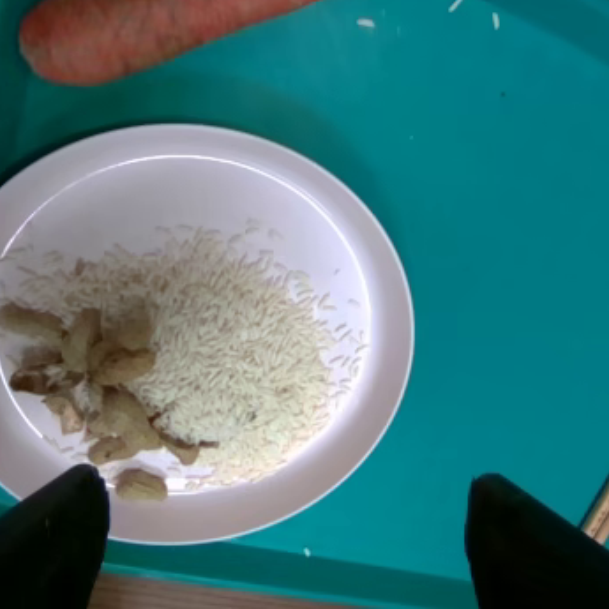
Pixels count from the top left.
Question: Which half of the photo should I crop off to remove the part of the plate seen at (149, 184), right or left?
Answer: Left.

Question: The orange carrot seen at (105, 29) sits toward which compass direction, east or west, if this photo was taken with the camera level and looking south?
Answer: East.

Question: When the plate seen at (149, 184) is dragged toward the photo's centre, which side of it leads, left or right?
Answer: Right.

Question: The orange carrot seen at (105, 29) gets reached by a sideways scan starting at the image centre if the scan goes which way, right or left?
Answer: Left.

